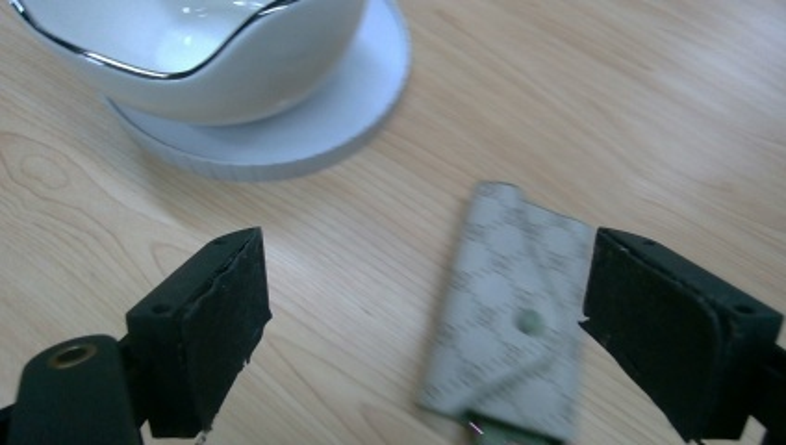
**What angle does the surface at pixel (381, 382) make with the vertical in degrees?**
90 degrees

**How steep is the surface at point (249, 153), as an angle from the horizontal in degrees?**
9 degrees

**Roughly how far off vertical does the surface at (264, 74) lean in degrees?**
4 degrees

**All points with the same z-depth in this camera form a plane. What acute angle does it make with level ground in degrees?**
25 degrees

